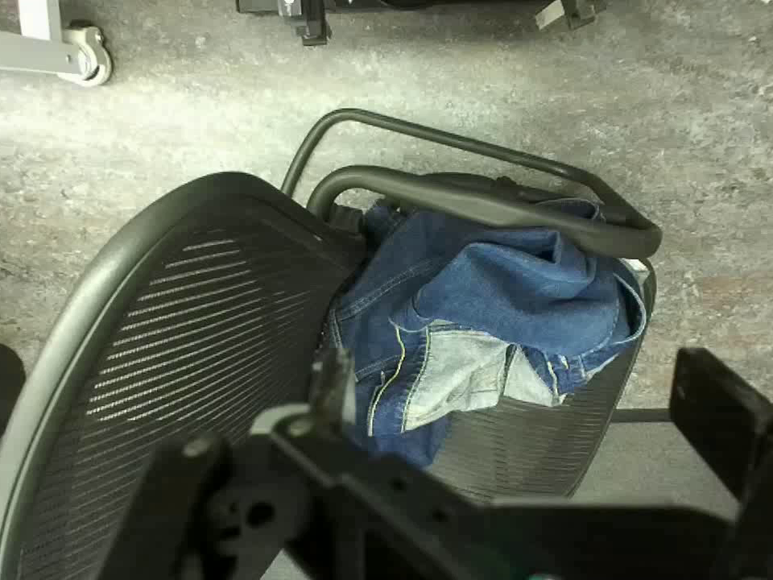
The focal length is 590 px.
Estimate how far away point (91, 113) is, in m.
1.192
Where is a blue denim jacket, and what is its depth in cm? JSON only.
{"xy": [481, 315], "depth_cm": 55.8}
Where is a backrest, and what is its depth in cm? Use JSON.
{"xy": [180, 345], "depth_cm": 42.4}
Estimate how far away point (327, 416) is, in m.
0.123
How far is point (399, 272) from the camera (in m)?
0.691
